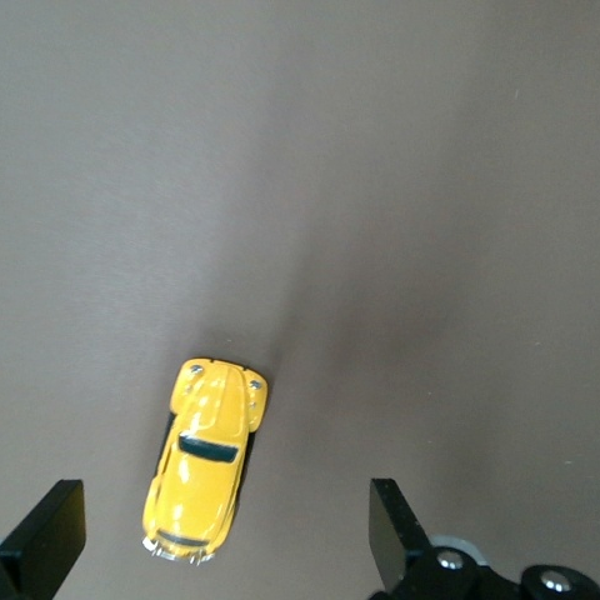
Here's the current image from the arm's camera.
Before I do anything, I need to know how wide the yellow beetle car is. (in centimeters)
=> 4.1
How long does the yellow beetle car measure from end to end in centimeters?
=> 10.2
